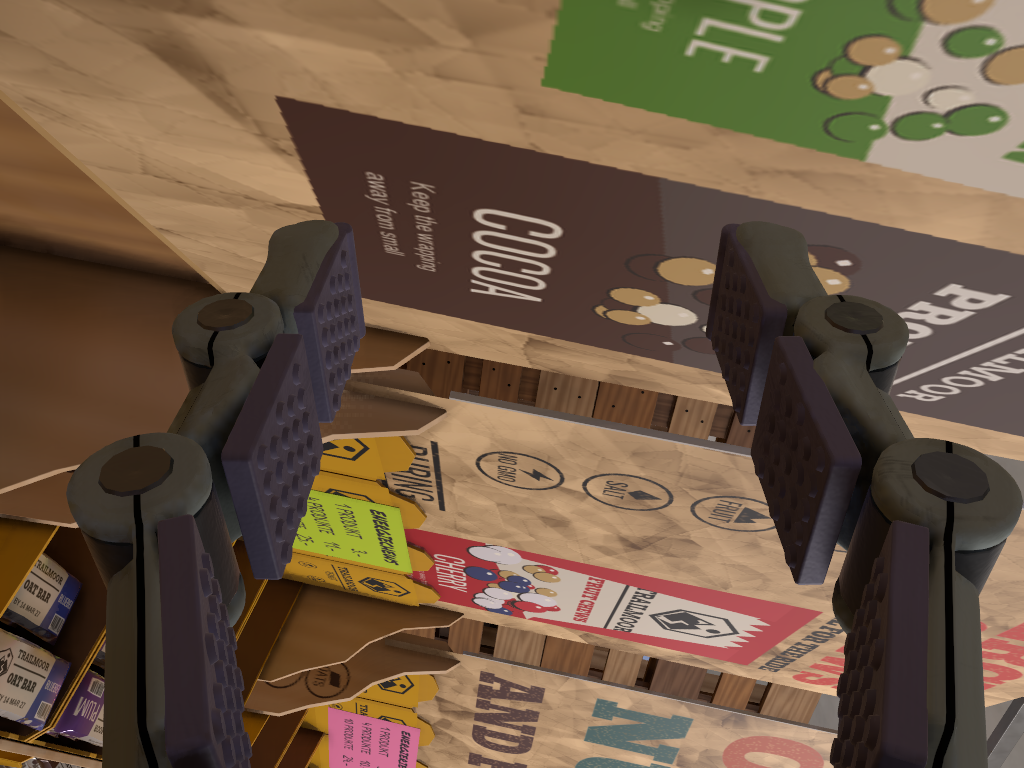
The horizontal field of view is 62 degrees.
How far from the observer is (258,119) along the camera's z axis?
0.745ft

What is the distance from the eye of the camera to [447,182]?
24.2 centimetres

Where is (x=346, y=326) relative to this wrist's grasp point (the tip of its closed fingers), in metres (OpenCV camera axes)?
(-0.032, 0.000, 0.003)

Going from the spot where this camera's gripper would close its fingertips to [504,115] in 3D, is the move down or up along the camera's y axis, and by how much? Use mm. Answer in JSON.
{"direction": "up", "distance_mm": 53}

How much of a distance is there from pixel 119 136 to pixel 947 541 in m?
0.25

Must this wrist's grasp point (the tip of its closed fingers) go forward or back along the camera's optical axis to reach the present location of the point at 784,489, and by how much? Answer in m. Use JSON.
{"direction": "back", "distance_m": 0.026}

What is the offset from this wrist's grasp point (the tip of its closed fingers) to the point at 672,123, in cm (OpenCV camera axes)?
(3.1, -4.8, 4.9)

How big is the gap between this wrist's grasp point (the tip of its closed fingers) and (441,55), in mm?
75

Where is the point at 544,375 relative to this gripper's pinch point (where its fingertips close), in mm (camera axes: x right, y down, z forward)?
(74, -11, 1922)

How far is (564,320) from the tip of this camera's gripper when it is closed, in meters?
0.21

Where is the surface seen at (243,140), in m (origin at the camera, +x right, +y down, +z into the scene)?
(-0.076, -0.069, 0.242)

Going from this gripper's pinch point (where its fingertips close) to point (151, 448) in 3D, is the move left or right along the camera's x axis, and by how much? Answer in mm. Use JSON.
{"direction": "left", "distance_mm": 45}

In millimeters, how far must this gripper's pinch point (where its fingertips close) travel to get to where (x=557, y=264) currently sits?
152

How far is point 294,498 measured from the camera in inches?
4.58

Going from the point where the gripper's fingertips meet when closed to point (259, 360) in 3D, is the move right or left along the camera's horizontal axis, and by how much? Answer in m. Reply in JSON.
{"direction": "left", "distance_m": 0.039}

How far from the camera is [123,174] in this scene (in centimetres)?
28.8

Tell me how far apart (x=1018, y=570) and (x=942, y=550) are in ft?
1.91

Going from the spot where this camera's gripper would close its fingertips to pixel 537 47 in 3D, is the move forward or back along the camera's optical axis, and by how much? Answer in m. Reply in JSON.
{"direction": "forward", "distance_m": 0.031}

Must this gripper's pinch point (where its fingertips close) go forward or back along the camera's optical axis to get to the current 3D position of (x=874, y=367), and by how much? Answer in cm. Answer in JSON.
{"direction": "back", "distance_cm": 2.5}

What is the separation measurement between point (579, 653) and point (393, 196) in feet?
7.92
